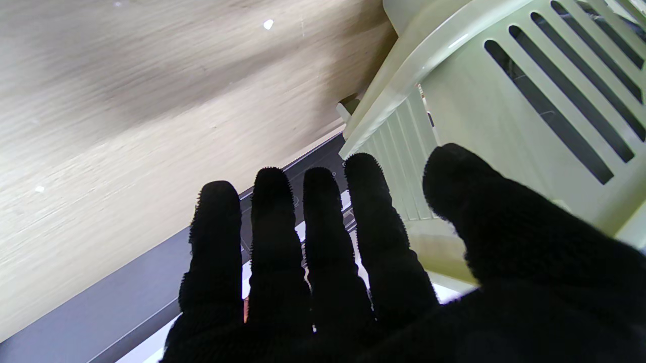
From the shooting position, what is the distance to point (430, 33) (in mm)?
161

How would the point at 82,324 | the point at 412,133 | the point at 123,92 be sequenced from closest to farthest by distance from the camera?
the point at 123,92 → the point at 412,133 → the point at 82,324

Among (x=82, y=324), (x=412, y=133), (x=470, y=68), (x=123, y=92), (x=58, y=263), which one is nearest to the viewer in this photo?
(x=123, y=92)

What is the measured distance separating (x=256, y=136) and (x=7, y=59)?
209 mm

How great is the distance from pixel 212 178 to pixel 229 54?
20.3 centimetres

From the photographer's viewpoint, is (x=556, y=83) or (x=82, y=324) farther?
(x=82, y=324)

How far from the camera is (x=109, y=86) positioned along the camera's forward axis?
0.401 ft

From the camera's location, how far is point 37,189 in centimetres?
15.1

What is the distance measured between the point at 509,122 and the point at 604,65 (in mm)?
71

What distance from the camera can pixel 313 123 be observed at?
15.33 inches

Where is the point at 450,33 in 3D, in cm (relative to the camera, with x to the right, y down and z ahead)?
(7.2, -8.4, 15.8)

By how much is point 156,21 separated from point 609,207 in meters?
0.23

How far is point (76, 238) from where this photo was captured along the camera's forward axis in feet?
0.80

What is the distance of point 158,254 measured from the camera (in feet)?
1.82

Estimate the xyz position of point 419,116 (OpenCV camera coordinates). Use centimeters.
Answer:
(6.9, -4.6, 20.2)

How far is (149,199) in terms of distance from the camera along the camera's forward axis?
0.879 ft

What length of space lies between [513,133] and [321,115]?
0.26 metres

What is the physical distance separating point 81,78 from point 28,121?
1.17 inches

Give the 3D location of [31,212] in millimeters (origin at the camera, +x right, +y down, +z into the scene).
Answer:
(-181, 20, 167)

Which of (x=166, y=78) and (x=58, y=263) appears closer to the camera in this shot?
(x=166, y=78)

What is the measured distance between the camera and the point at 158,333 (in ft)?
1.78

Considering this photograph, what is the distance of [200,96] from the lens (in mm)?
172

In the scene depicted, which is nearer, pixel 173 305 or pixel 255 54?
pixel 255 54
